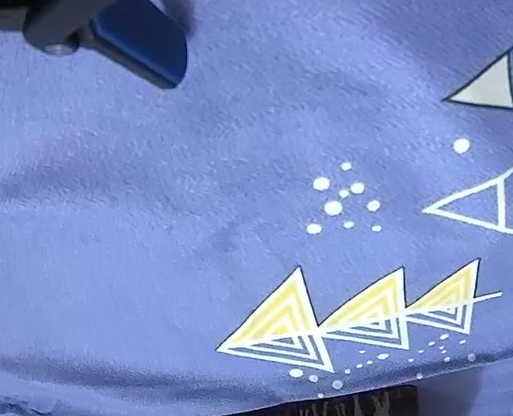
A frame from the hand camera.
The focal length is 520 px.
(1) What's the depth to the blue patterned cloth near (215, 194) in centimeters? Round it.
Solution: Roughly 20cm.
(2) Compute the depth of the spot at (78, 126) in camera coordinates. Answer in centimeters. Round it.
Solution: Roughly 17cm.
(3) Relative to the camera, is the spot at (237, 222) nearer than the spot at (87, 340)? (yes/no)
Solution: Yes
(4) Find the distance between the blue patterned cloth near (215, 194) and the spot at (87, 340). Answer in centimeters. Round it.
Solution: My estimate is 13cm.
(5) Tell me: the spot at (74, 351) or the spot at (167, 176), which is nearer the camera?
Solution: The spot at (167, 176) is closer.
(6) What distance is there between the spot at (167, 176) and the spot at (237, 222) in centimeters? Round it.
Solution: The distance is about 3cm.
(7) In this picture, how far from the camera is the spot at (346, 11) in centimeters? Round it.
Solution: It's roughly 15cm from the lens.
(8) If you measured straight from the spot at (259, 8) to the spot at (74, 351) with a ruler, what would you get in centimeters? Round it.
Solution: Best guess: 22cm.
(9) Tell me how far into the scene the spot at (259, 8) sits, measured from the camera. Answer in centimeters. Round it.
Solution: About 15cm from the camera.
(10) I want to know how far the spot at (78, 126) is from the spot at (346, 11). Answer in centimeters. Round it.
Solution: Approximately 10cm.
